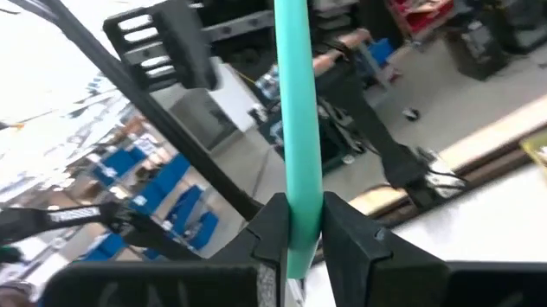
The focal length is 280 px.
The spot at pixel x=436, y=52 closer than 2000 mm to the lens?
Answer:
no
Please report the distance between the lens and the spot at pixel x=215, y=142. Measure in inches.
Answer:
~213.0 in
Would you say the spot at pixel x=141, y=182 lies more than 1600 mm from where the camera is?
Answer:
yes
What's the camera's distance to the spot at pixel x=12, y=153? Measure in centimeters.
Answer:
~305.3 cm
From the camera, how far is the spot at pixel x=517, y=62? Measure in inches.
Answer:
~91.8 in
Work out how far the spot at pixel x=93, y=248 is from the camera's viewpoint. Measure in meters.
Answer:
~2.758 m
